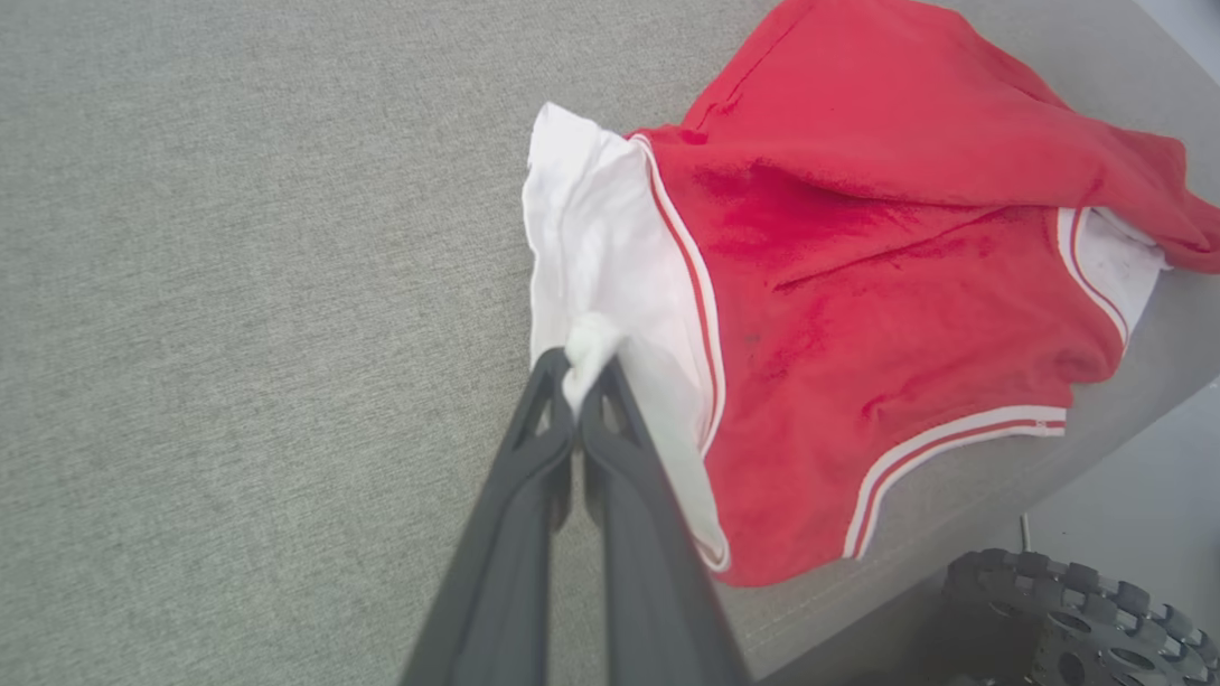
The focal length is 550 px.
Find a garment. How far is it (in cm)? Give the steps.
Location: (911, 233)
Edge pixels: (716, 78), (1012, 435)
Span in the image = √((1012 − 716)² + (435 − 78)²) = 464 px
Actual span ≈ 22.9 cm
Depth = focal length × actual span ÷ span in the image = 550 × 22.9 ÷ 464 = 27.1 cm
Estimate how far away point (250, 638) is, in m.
0.17
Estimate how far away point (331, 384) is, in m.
0.20
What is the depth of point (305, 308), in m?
0.21
